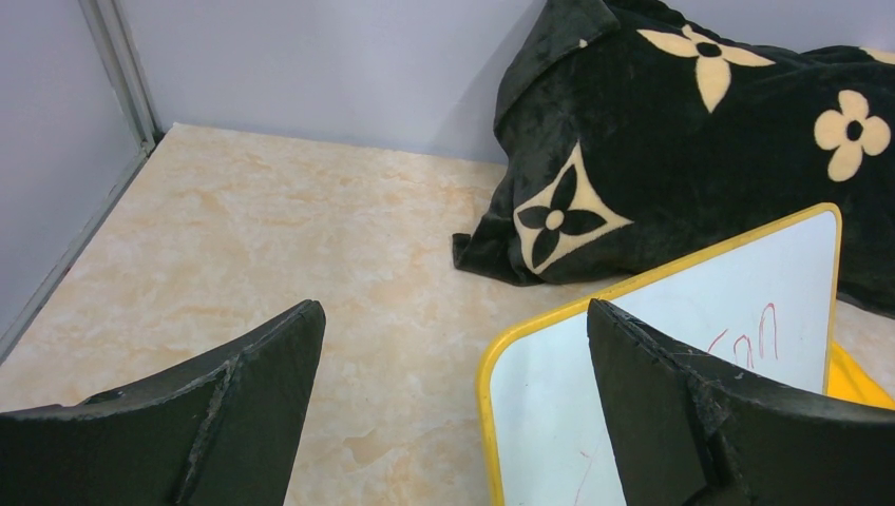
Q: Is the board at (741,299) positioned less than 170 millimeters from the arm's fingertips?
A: No.
